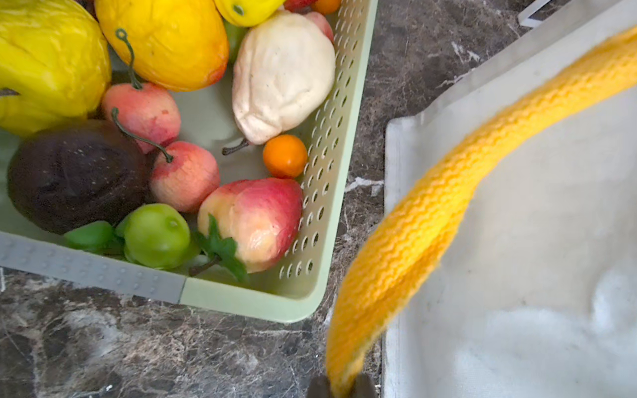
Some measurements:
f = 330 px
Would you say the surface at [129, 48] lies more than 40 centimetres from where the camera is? no
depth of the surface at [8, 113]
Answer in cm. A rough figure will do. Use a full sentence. The surface at [8, 113] has a depth from the camera of 19 centimetres.
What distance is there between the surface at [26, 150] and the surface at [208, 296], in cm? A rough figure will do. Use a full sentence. In the real scene, the surface at [26, 150] and the surface at [208, 296] are separated by 11 centimetres, point to point.
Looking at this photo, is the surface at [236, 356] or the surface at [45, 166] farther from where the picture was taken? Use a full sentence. As for the surface at [236, 356] and the surface at [45, 166], the farther away is the surface at [236, 356].
